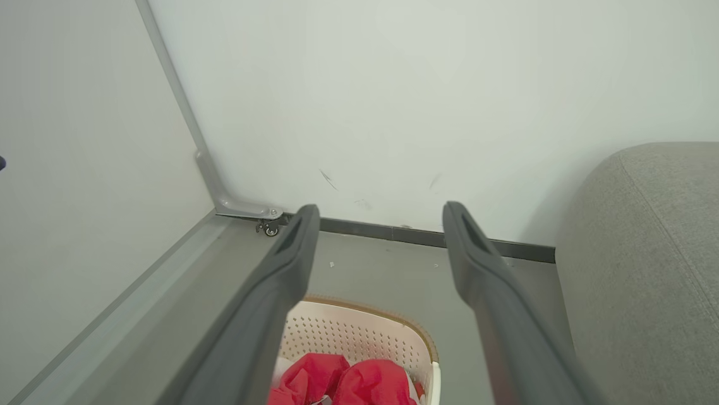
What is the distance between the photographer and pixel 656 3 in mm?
392

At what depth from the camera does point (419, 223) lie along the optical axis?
28.35 inches

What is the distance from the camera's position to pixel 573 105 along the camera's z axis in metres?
0.49

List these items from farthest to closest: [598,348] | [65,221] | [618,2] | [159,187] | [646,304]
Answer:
[159,187] > [65,221] > [618,2] > [598,348] > [646,304]

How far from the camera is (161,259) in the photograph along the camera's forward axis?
0.75 m

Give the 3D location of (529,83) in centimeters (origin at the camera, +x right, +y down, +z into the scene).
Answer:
(26.9, -18.7, 49.7)

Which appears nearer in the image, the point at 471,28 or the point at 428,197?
the point at 471,28

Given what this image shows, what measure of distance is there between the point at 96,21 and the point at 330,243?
0.67 meters

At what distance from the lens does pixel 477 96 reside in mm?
536

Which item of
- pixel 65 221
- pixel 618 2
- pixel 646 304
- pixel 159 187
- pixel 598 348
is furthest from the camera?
pixel 159 187

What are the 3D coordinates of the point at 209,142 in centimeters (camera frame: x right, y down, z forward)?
(-38.0, -15.2, 80.5)

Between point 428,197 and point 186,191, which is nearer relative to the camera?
point 428,197

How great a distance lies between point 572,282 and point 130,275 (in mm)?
859

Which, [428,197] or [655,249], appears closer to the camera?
[655,249]

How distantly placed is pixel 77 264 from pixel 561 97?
2.990 feet

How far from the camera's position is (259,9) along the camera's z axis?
0.59m

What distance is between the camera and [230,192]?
0.87 meters

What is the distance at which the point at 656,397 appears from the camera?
22.8cm

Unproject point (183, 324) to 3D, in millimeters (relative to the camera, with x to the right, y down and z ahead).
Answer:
(-392, 270, 671)

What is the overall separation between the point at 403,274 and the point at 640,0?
1.979 ft

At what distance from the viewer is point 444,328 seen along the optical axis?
0.59 meters

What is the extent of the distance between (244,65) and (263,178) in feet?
0.85

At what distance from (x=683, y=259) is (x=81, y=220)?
35.08 inches
